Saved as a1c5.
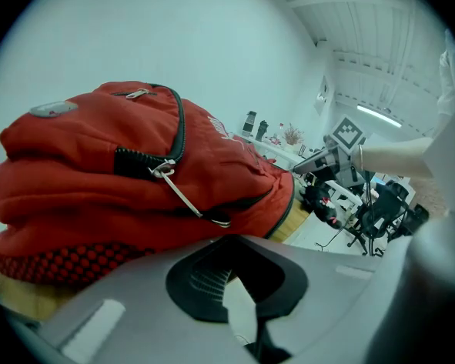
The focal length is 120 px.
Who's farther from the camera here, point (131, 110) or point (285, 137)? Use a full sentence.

Of point (131, 110) and point (285, 137), the one with the larger depth is point (285, 137).

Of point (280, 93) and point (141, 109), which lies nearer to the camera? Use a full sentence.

Of point (280, 93) and point (141, 109), the camera is closer to point (141, 109).

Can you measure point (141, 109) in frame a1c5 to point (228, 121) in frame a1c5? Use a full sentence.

The vector from point (141, 109) in frame a1c5 to point (228, 121) in frame a1c5 has a length of 108.6 cm.

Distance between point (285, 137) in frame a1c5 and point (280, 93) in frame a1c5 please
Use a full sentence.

Going straight from point (285, 137) in frame a1c5 to point (280, 93) in frame a1c5 covers 63.9 cm.

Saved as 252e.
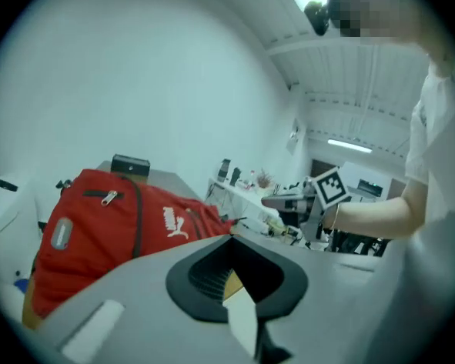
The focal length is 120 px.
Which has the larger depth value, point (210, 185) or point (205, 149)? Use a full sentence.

Comparing point (205, 149) and point (210, 185), the more distant object is point (210, 185).

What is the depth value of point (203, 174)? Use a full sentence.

Relative to the camera, point (203, 174) sits at a depth of 119.8 cm.

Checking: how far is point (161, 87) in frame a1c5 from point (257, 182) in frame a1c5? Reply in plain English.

Straight-line distance, point (161, 87) in frame a1c5 to point (257, 182) in frame a1c5: 22.4 cm.

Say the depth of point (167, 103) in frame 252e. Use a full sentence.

Point (167, 103) in frame 252e appears at a camera distance of 73.3 cm.

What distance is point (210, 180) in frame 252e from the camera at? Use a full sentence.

Point (210, 180) in frame 252e appears at a camera distance of 127.7 cm.

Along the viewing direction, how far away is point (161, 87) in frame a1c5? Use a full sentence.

Point (161, 87) in frame a1c5 lies at roughly 15.1 cm from the camera.

